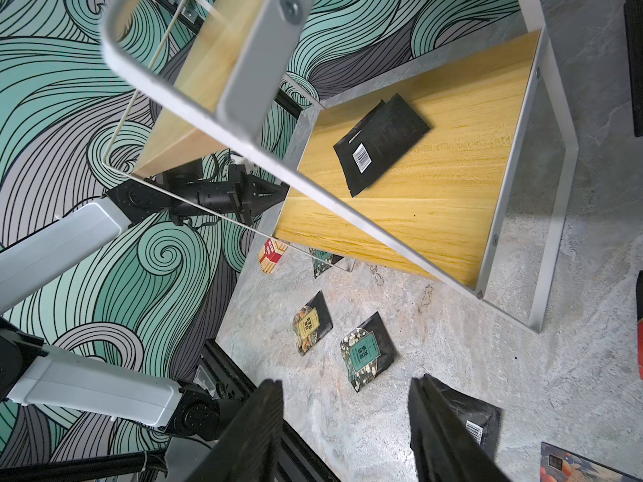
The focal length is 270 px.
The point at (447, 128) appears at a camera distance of 22.3 cm.
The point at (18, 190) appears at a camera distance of 57.4 cm.
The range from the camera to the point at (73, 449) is 64.7 cm.
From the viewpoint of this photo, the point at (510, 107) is 18.9 cm away.
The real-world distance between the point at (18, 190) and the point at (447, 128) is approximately 78.4 cm.
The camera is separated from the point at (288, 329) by 54.4 cm.
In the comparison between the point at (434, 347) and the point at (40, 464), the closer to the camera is the point at (434, 347).
